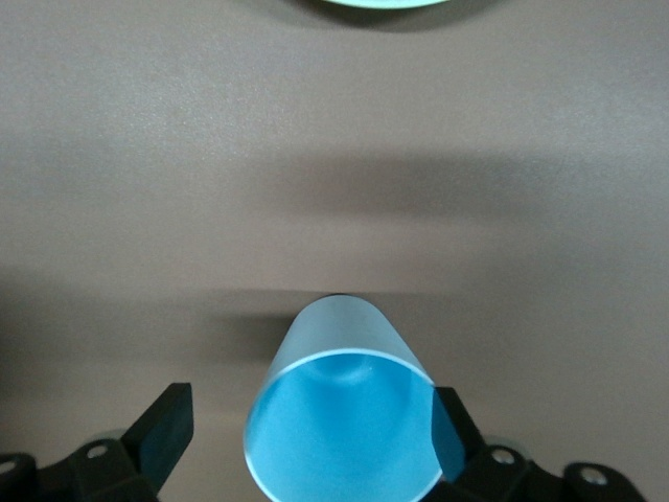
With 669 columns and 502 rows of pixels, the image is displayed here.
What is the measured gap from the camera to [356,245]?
213 mm

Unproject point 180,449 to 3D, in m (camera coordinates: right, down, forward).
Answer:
(-0.055, 0.068, 0.141)

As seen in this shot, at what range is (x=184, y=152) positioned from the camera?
19.8 centimetres

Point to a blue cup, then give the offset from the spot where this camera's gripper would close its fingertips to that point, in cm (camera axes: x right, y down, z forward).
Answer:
[345,419], offset (1.4, 2.2, 4.2)

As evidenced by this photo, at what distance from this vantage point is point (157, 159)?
0.652 feet

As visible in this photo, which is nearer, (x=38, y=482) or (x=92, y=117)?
(x=38, y=482)

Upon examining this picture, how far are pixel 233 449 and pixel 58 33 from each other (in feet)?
0.771

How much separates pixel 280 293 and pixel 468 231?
0.105 meters

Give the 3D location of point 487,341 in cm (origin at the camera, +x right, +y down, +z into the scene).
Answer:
(8.5, 4.9, 22.9)

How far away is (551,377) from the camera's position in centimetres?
23.6

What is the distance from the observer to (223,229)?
0.684ft

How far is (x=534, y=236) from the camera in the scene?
21.4 centimetres

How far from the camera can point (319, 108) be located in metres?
0.195

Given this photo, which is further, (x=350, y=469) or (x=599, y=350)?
(x=599, y=350)

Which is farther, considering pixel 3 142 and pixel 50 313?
pixel 50 313

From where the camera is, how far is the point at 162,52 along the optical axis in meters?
0.187

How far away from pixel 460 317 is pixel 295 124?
13.5 cm

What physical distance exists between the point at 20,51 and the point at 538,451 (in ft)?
1.153
